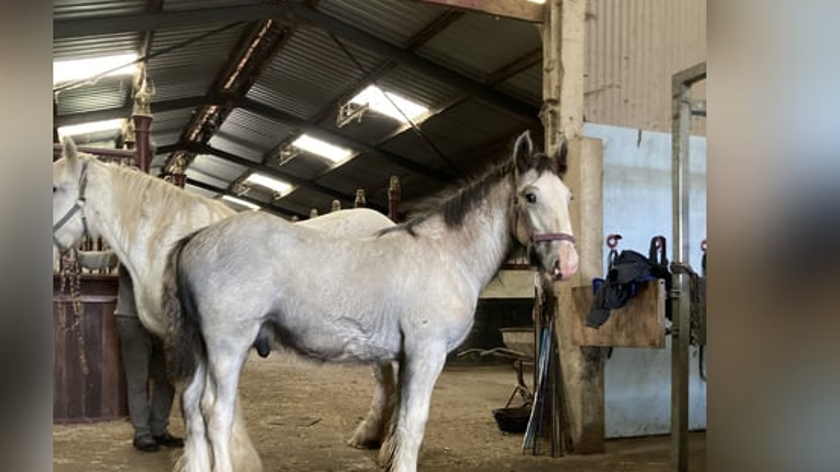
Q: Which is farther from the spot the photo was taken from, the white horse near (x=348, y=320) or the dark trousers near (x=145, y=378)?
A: The dark trousers.
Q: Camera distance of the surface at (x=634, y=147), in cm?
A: 491.2 cm.
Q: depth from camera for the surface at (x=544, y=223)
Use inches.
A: 126.9 in.
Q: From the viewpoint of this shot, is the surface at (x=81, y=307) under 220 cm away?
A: No.
